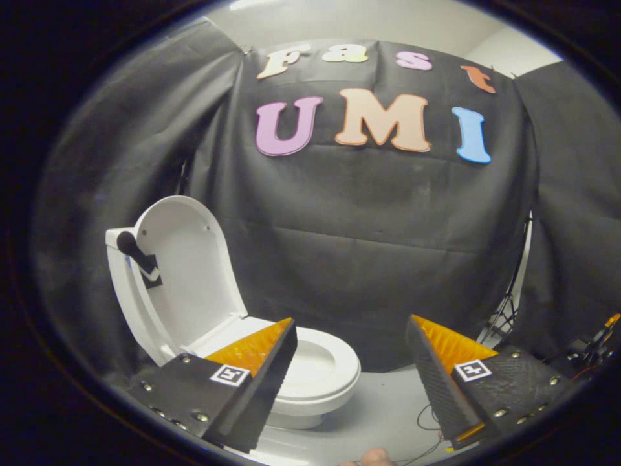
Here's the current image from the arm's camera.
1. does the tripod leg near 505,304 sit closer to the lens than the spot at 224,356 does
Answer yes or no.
No.
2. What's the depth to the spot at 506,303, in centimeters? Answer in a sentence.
Seen from the camera, the spot at 506,303 lies at a depth of 64.3 centimeters.
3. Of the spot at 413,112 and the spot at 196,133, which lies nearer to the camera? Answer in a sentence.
Of the spot at 413,112 and the spot at 196,133, the shallower in depth is the spot at 413,112.
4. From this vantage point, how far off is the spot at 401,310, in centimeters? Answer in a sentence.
The spot at 401,310 appears at a camera distance of 68.3 centimeters.
